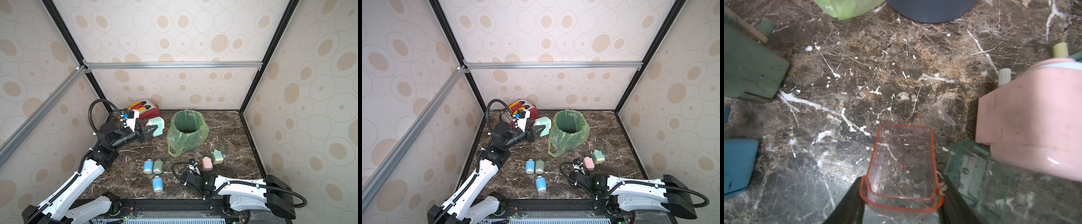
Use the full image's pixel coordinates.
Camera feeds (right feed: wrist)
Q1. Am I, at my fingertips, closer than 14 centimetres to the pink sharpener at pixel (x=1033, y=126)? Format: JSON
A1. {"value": true}

